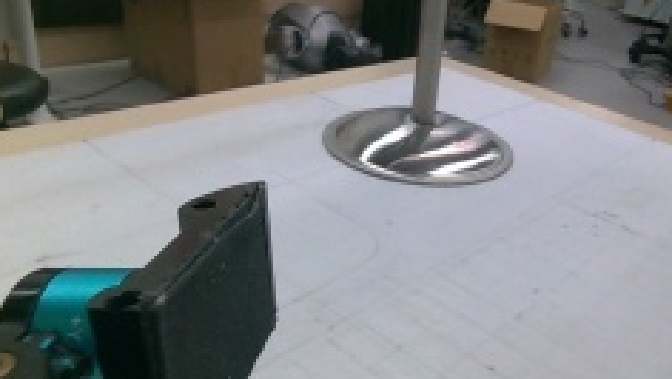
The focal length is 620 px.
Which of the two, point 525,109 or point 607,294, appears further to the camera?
point 525,109

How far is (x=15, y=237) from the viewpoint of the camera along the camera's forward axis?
346mm

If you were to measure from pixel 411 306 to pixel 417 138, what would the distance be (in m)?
0.199

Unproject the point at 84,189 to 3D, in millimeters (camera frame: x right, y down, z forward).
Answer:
(-147, 0, 395)

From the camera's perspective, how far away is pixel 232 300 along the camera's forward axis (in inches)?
3.30

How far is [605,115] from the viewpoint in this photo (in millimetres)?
622

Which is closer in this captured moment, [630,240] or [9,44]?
[630,240]

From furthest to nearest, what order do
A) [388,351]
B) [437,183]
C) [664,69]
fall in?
[664,69] → [437,183] → [388,351]

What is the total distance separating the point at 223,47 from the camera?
7.702 ft

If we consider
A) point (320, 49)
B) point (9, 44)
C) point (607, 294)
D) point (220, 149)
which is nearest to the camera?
point (607, 294)

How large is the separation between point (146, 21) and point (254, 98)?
2.086 m

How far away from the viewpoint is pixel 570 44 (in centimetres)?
382.4

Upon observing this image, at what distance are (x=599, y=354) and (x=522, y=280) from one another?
0.063 m

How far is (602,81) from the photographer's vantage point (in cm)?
311.1

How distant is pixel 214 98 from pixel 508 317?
346 millimetres

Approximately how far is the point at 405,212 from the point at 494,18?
2.837 m

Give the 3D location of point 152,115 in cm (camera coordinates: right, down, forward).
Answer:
(-13.9, -5.7, 50.7)

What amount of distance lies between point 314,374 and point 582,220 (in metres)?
0.222

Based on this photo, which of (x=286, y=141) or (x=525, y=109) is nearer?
(x=286, y=141)

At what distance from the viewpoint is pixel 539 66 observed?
300.8 cm

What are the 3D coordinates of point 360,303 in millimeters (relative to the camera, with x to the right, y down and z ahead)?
(13, 56, 305)

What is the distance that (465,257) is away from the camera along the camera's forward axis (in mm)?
345

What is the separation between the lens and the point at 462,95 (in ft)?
2.008
